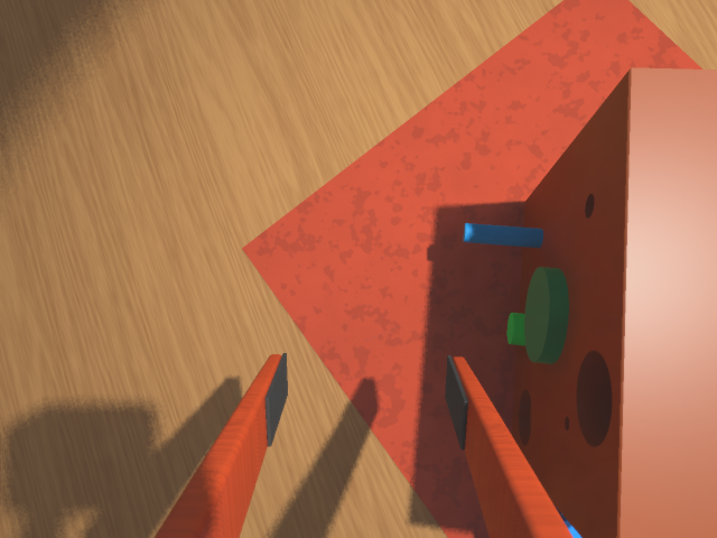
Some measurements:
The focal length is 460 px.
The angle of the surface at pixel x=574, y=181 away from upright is 0°.
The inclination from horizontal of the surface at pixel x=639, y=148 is 0°.
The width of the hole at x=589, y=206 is 0.9 centimeters.
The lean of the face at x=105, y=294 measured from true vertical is 90°.
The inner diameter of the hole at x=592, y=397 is 2.9 centimeters.
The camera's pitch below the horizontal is 79°.
